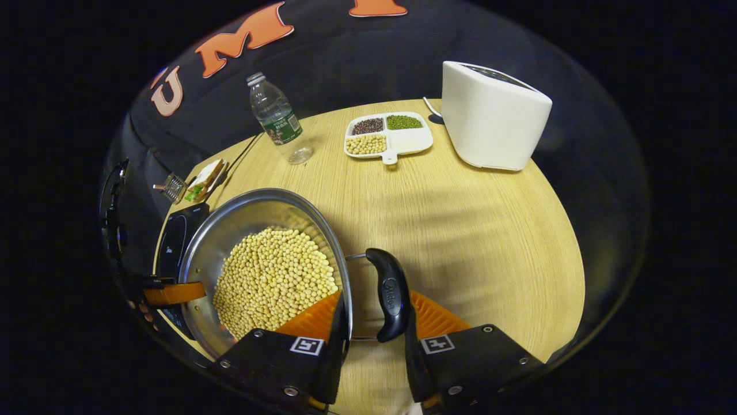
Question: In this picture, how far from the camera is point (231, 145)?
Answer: 22.9 inches.

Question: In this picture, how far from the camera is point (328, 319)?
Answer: 3.6 inches.

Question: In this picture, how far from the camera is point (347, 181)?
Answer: 11.0 inches.

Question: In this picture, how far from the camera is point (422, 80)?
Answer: 15.9 inches.

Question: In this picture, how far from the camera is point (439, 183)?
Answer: 9.6 inches.

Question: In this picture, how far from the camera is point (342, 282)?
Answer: 4.7 inches.

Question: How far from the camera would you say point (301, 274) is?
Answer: 7.6 inches.

